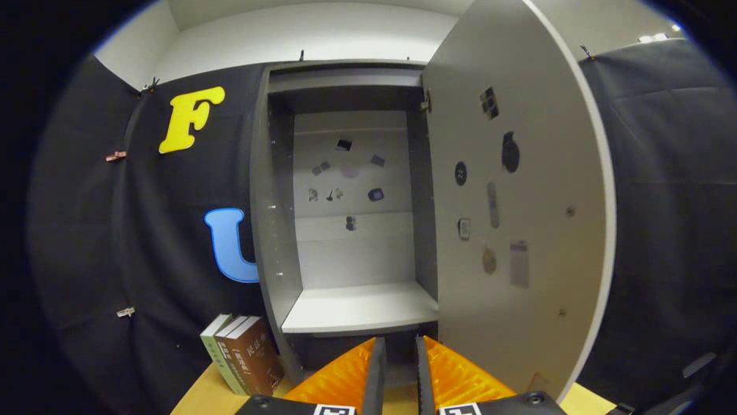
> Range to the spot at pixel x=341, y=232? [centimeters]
69.1 centimeters
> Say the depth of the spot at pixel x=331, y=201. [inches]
27.4 inches
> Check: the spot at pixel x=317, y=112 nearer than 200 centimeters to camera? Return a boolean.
True
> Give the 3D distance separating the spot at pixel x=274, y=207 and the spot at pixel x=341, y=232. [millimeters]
235 millimeters
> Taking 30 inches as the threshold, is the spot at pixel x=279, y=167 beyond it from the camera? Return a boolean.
False
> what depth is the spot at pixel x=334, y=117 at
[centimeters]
71.6 centimeters
